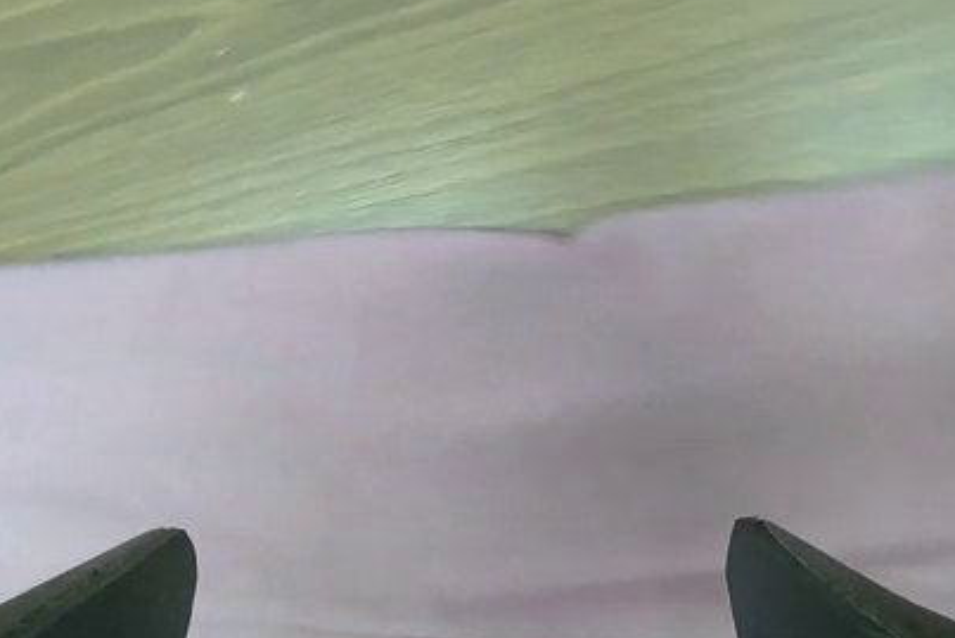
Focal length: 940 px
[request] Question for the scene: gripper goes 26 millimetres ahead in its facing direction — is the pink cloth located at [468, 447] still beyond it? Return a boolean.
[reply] true
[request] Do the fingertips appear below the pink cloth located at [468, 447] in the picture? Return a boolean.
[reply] true
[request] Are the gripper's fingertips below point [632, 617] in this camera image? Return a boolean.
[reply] false
